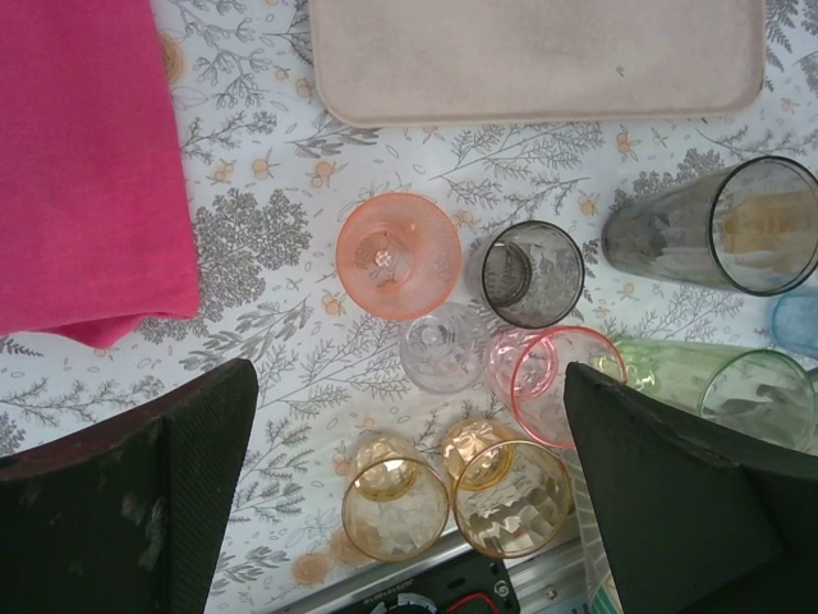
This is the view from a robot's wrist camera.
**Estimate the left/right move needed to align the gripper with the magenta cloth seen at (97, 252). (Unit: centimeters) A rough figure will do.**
Estimate: 21 cm to the left.

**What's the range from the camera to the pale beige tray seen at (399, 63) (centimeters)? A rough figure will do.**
Close to 39 cm.

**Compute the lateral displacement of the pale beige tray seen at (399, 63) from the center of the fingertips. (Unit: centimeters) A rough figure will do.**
Approximately 1 cm to the left.

